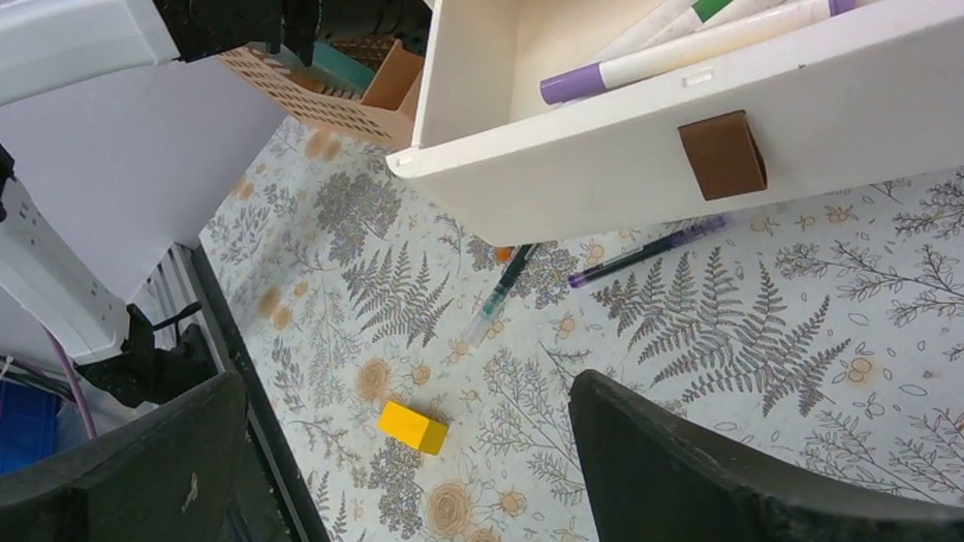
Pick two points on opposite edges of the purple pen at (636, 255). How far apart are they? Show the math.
Actual span ≈ 11.1 cm
Opposite edges: (570, 284), (724, 218)
Apparent span = √((724 - 570)² + (284 - 218)²) = 168 px
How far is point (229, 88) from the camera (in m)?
0.85
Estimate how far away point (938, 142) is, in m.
0.19
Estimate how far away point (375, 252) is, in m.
0.62
